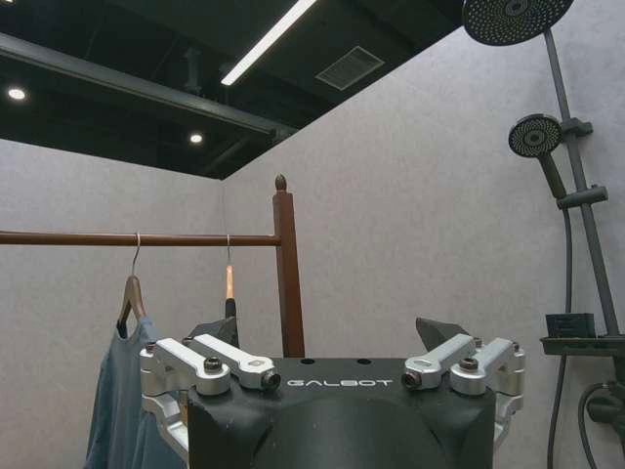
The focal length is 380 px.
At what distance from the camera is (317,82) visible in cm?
431.7

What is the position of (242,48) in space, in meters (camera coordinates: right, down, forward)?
(-0.637, -1.832, 3.680)

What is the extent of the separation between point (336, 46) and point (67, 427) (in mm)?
3677

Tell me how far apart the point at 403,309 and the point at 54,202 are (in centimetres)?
179.0

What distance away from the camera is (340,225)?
68.41 inches

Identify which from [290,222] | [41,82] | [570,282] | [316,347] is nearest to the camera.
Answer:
[290,222]

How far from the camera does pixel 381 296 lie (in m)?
1.527

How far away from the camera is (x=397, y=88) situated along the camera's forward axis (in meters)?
1.538

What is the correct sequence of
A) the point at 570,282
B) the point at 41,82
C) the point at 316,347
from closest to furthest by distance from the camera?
1. the point at 570,282
2. the point at 316,347
3. the point at 41,82

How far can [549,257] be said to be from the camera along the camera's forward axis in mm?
1076

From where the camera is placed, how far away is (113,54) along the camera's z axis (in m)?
4.298

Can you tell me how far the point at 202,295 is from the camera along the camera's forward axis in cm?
236.4

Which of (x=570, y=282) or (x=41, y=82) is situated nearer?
(x=570, y=282)

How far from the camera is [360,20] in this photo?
3.423 meters

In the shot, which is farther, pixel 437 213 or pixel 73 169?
pixel 73 169

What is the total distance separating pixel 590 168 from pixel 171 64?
461.5cm

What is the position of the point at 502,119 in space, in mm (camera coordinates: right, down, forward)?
(614, -375, 1207)

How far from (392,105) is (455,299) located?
0.809 meters

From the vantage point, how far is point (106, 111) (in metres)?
5.456

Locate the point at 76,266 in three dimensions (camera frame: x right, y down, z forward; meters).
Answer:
(-1.195, 0.146, 1.959)

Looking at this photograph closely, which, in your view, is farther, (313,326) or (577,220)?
(313,326)

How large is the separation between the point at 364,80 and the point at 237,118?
59.87 inches

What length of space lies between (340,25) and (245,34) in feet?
2.867
